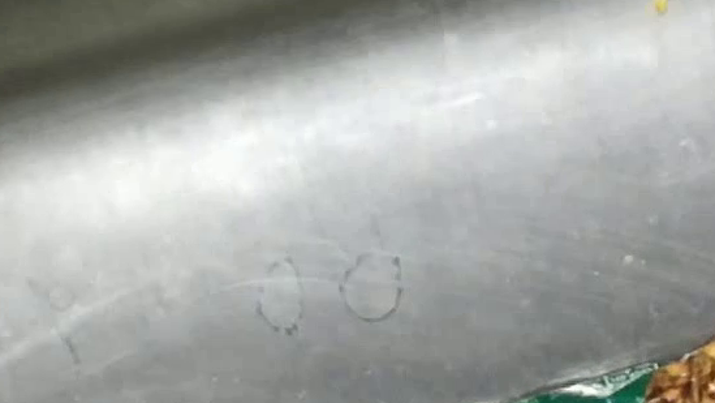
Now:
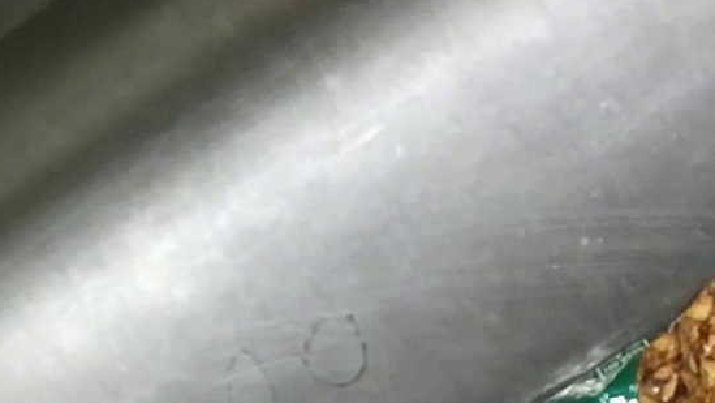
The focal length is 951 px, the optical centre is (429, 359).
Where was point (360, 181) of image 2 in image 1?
[446, 138]
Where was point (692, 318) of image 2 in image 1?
[707, 355]
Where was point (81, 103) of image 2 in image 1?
out of view
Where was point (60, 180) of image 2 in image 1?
[171, 44]
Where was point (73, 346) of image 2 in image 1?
[127, 203]
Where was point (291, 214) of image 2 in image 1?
[373, 147]
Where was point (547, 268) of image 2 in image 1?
[588, 272]
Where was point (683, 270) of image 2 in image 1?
[707, 312]
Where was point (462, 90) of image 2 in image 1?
[565, 87]
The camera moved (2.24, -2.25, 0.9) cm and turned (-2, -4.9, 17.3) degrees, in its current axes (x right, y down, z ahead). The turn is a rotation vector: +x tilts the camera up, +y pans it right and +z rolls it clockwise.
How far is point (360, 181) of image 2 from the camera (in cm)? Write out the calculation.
Same point in image 1: (446, 138)
Lens distortion: small
With the camera's turn undone = (446, 138) rotated by (2, 4.9, -17.3) degrees = (455, 95)
Shift in x = 455 - 360 = 95 px
Pixels from centre = 455 - 429 = 26 px
Depth = (focal length × move right - pixels from centre × move ahead) / shift = (951 × 2.24 - 26 × 0.9) / 95 = (2130.24 - 23.4) / 95 = 2106.84 / 95 = 22.2 cm
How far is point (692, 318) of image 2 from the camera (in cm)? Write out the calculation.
Same point in image 1: (707, 355)
Lens distortion: small
With the camera's turn undone = (707, 355) rotated by (2, 4.9, -17.3) degrees = (778, 224)
Shift in y = 224 - 318 = -94 px
Pixels from centre = 224 - 359 = -135 px
Depth = (focal length × move down - pixels from centre × move ahead) / shift = (951 × (-2.25) - (-135) × 0.9) / (-94) = (-2139.75 - (-121.5)) / (-94) = -2018.25 / (-94) = 21.5 cm
